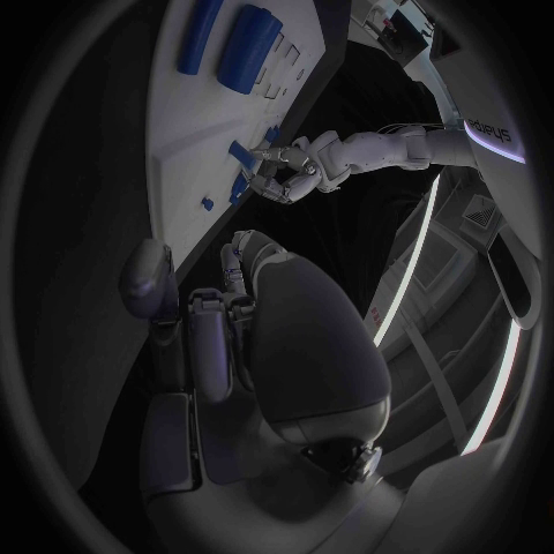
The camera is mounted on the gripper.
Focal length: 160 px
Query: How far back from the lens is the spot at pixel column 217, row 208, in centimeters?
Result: 29.8 cm.
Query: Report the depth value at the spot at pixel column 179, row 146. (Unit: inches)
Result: 3.8 in.
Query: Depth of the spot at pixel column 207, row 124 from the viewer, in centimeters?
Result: 11.6 cm.
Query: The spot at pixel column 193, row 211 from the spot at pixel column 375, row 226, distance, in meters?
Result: 1.311 m.
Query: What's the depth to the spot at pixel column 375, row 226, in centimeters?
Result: 107.2 cm.
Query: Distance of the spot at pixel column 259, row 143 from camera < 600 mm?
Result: Yes.
